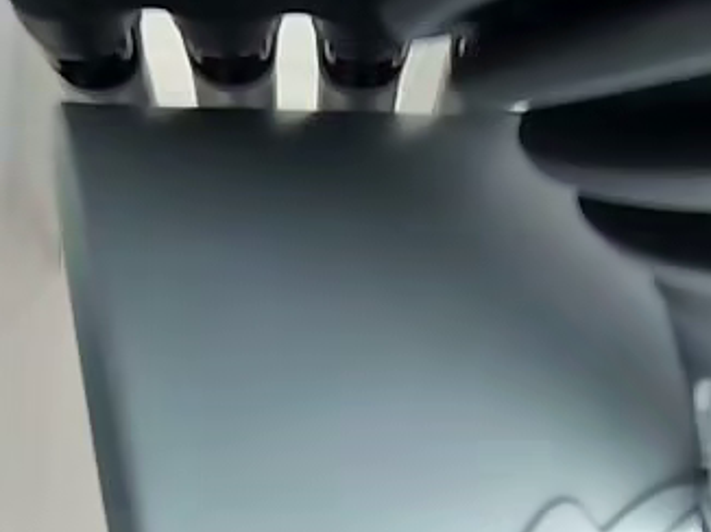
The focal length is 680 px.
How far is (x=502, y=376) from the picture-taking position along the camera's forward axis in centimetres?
8.5

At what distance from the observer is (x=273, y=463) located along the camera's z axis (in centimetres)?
7.5

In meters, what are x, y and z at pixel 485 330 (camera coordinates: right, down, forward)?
(0.016, 0.008, 0.087)

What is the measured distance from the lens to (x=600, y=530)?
86mm

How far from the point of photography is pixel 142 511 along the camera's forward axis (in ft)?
0.232

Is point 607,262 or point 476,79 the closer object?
point 476,79

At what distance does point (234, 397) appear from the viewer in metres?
0.077

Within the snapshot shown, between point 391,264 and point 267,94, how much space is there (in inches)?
2.72

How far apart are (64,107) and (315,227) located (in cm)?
3.6

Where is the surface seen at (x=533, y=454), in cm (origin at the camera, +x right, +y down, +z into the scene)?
(2.2, 2.4, 8.4)

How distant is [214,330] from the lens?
79 millimetres

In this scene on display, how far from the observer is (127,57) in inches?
4.45

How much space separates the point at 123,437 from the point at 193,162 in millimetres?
36

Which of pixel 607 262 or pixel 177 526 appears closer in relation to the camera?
pixel 177 526

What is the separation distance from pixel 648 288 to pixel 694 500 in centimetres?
3.0

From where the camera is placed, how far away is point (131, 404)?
75mm

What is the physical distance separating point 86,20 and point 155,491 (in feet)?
0.198

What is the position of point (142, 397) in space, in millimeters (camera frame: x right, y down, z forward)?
(-24, 15, 75)

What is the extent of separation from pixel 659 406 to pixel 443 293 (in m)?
0.034

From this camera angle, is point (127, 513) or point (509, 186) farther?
point (509, 186)

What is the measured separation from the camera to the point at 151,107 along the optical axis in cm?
9.5
